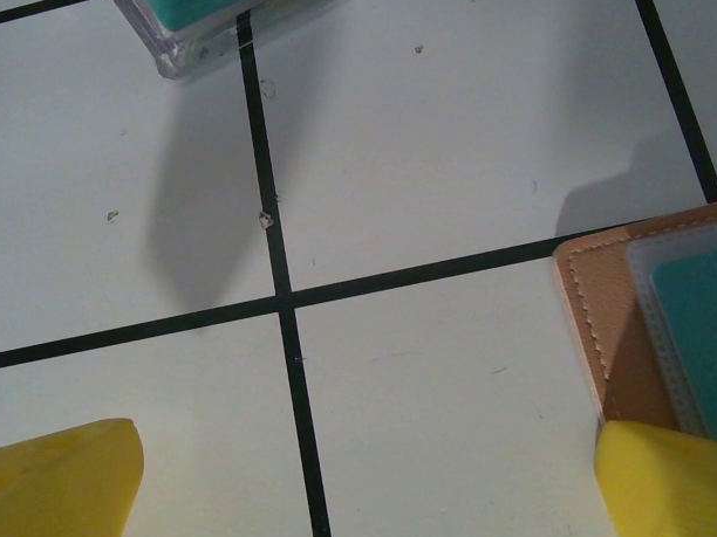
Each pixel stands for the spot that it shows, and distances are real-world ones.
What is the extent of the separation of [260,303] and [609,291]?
7.8cm

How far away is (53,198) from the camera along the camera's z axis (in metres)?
0.123

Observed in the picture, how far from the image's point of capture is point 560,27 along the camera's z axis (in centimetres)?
11.4

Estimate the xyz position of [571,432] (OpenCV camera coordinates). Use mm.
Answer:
(45, 35, 96)

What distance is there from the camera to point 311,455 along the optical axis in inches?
4.02

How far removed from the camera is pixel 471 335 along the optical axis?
10.3cm

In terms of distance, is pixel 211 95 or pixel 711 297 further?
pixel 211 95

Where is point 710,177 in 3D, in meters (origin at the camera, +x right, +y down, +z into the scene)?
(0.079, -0.020, 0.102)

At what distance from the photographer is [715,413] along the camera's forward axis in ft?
0.299

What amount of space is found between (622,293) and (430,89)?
65 mm

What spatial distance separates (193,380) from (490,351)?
0.225 ft

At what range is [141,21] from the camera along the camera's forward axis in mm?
112

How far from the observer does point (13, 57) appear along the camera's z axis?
13.3cm

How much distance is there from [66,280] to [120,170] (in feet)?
0.103

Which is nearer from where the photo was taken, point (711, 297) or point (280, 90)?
point (711, 297)

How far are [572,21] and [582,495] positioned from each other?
0.360 feet

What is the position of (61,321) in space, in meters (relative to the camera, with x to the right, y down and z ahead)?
(-0.075, 0.013, 0.116)

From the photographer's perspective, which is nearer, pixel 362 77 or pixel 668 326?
pixel 668 326

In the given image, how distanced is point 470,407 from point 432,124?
6.7cm

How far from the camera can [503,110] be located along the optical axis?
11.2 centimetres

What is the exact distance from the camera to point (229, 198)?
11.6 centimetres
